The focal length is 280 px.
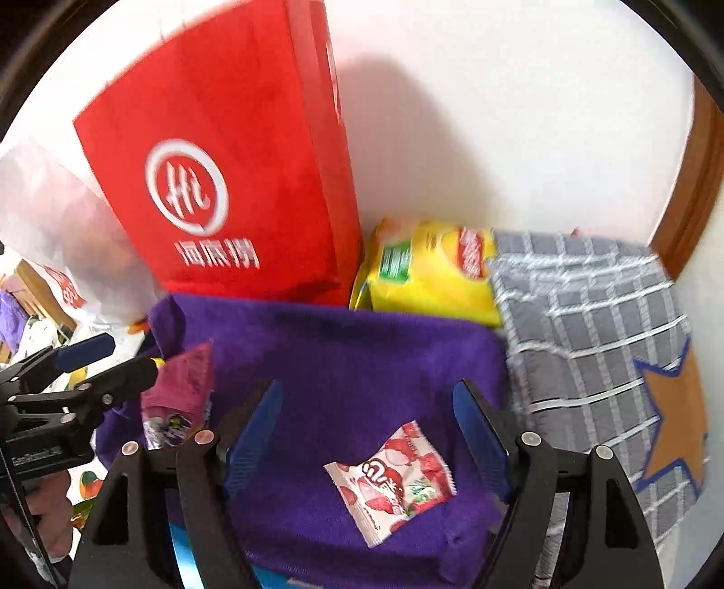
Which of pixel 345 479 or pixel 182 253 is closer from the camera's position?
pixel 345 479

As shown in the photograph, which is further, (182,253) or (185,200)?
(182,253)

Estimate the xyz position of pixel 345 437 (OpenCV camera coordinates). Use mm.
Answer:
(-17, 98, 196)

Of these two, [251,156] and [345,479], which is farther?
[345,479]

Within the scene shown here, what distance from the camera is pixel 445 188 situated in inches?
10.79

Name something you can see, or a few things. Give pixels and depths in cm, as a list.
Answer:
- grey checked cloth (588, 326): 20.0 cm
- pink packet (178, 399): 16.5 cm
- yellow chip bag (430, 271): 24.1 cm
- red-and-white snack packet (391, 480): 15.5 cm

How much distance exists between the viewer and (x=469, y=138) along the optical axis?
0.747 feet

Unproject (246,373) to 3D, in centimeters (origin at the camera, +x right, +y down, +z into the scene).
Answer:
(-11.1, 6.0, 23.5)

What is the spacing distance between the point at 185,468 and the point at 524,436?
0.098 m

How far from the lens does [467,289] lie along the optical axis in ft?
0.772

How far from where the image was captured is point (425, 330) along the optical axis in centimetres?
22.2

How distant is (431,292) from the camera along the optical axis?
0.770 feet

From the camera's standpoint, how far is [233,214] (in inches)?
6.97

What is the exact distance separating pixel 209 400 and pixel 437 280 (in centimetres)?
21.8

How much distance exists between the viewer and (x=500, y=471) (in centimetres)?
6.4

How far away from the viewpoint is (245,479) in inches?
2.64

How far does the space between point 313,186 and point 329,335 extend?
13.1 centimetres

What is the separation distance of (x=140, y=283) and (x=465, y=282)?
0.369 m
